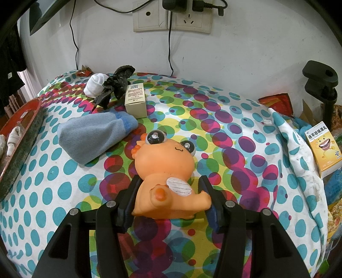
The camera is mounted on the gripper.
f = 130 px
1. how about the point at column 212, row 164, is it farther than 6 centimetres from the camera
Yes.
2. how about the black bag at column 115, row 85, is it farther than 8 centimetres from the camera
Yes.
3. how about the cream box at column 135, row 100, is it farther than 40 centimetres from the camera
No.
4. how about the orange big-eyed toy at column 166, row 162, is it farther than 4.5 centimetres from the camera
Yes.
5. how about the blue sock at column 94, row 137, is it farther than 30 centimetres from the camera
No.
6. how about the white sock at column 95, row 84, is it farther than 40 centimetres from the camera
No.
